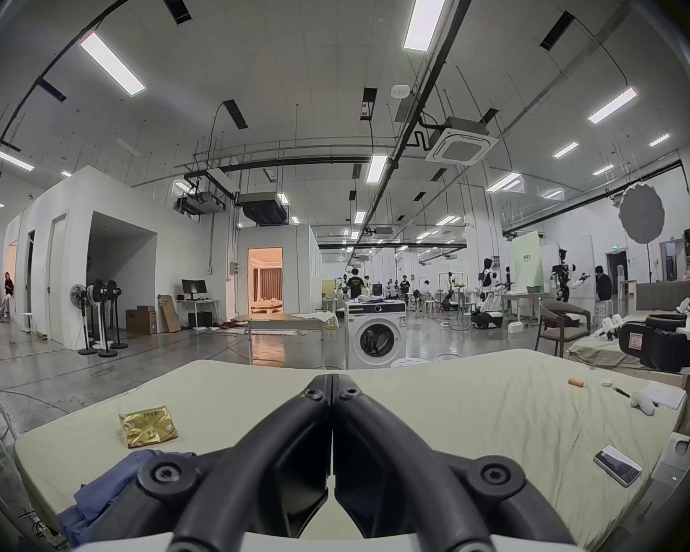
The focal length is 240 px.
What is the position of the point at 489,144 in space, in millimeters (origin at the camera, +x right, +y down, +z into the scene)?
(2536, -2253, 3233)

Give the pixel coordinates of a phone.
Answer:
[617,464]

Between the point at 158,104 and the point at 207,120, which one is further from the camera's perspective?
the point at 207,120

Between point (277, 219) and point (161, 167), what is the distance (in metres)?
4.856

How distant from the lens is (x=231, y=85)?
366.0 cm

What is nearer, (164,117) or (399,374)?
(399,374)

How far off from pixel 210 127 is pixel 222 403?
697.4 cm

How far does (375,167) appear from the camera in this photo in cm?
451.1

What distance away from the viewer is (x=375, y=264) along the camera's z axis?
28.755ft

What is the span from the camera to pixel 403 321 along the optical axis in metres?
2.354

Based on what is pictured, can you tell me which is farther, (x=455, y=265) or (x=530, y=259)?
(x=455, y=265)

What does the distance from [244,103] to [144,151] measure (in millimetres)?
4015

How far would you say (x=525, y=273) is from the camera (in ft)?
15.763

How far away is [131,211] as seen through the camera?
348.8 centimetres

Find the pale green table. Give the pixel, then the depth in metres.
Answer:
[472,407], 0.660 metres

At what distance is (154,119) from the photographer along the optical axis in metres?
3.894

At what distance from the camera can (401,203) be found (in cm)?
927.0

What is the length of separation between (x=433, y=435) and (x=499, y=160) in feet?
31.392

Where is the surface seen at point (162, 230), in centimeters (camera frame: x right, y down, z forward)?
(-439.7, -108.8, 454.3)
